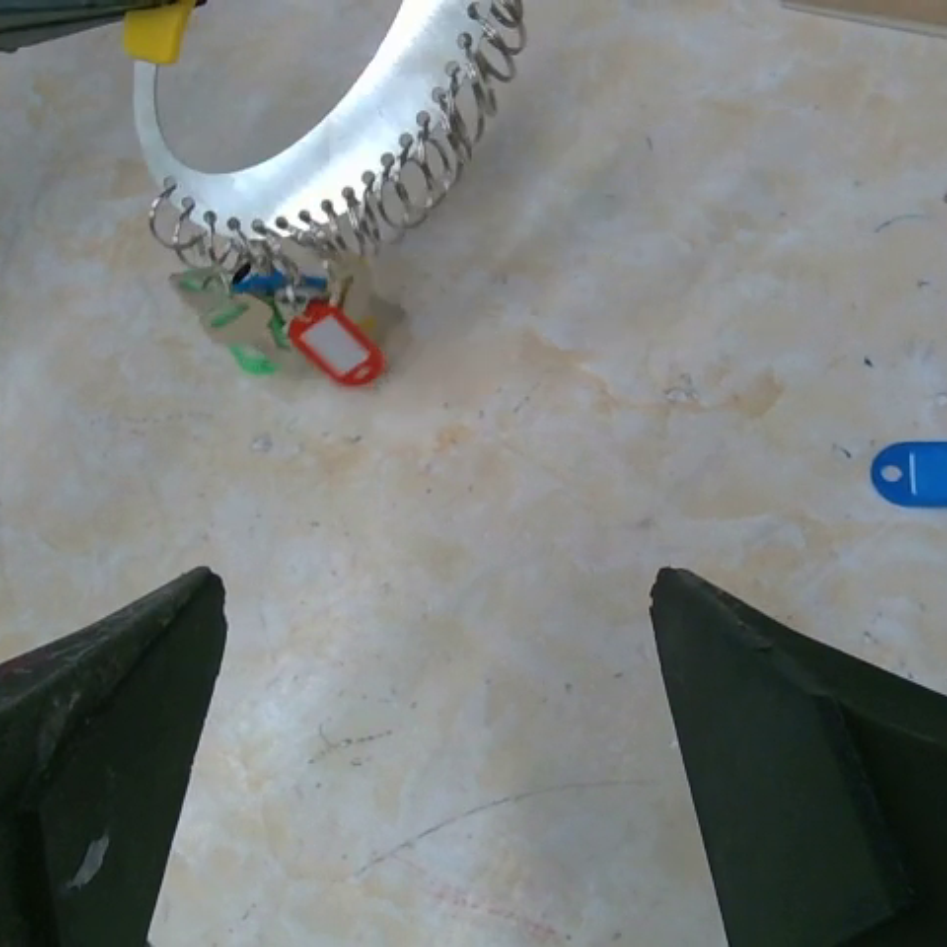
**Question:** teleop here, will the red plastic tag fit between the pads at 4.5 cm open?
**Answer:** yes

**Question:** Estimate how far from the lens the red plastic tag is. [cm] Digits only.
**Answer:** 28.3

